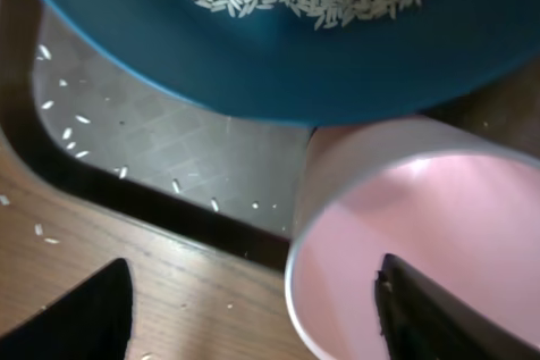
So if I just push forward from here, do I pass within 4 cm of the pink cup?
(1) Yes (2) No
(2)
tool tip to the small light-blue bowl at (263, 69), distance please
(1) 8.0 cm (2) 4.6 cm
(1)
3 cm forward along the gripper axis — would that still leave it short of the pink cup?
(1) No (2) Yes
(2)
